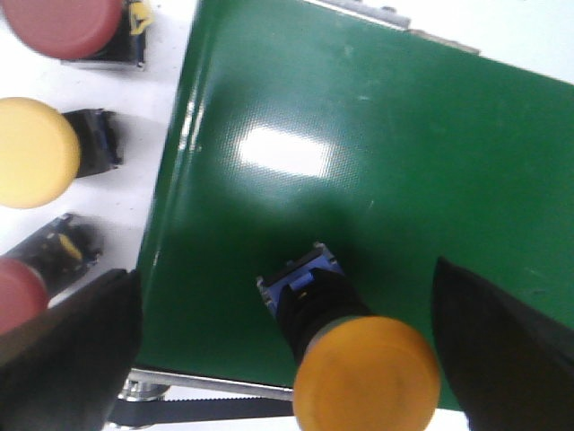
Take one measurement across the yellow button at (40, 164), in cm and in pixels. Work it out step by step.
True span: about 3.6 cm
Opposite edges: (40, 102), (40, 205)
Span in the image = 205 - 102 = 103 px
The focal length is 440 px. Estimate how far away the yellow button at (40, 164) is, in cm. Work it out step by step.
Depth = focal length * true span / span in the image = 440 * 3.6 / 103 = 15.4 cm
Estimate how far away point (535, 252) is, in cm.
19.4
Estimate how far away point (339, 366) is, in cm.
9.8
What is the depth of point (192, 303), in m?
0.174
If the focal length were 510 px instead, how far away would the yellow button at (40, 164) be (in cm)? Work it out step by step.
Depth = focal length * true span / span in the image = 510 * 3.6 / 103 = 17.8 cm
